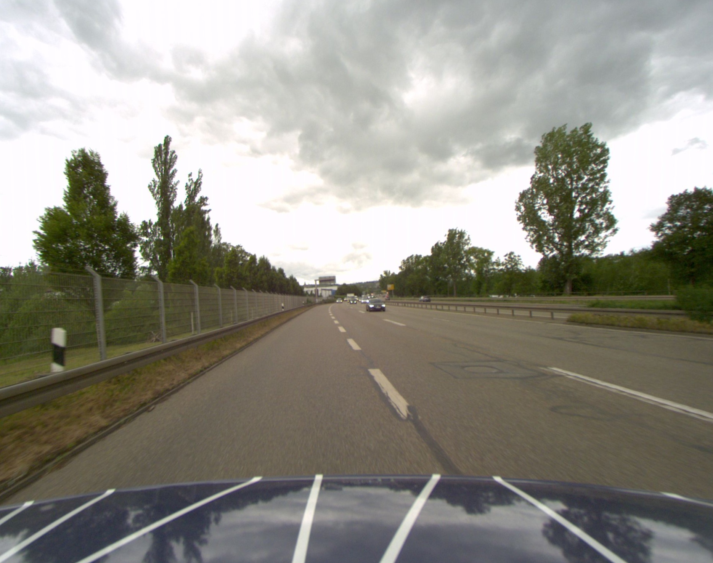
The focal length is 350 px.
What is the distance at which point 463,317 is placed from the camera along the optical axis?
22.6 m

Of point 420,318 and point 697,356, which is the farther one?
point 420,318

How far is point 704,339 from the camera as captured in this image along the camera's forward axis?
307 inches

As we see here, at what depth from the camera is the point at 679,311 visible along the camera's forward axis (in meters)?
8.32

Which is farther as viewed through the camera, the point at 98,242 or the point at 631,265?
the point at 631,265

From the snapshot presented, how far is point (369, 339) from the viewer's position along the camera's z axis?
1259cm

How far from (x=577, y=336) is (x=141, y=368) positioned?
43.4 feet

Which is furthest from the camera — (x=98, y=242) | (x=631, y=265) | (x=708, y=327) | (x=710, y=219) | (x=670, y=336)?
(x=631, y=265)

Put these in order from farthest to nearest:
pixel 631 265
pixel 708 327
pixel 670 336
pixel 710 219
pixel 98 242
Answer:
pixel 631 265 > pixel 710 219 > pixel 98 242 > pixel 670 336 > pixel 708 327

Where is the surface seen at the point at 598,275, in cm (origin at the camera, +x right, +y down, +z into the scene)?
(3658, -67, 5824)

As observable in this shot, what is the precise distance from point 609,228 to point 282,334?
49.8 meters

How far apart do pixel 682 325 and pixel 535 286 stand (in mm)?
66598

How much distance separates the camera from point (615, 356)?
8786 millimetres

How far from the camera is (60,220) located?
9243 millimetres

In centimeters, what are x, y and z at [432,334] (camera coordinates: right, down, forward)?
(275, 208, 1354)

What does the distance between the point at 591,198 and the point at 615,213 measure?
3449 mm

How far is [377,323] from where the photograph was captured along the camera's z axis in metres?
19.3

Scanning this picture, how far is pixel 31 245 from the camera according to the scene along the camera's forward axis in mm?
9176

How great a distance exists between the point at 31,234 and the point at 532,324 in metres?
19.6

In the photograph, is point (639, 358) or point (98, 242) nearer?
point (639, 358)

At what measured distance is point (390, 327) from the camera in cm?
1706

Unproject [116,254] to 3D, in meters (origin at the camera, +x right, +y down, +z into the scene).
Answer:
(-7.37, -0.82, 9.87)

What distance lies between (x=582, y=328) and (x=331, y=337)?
10139 mm
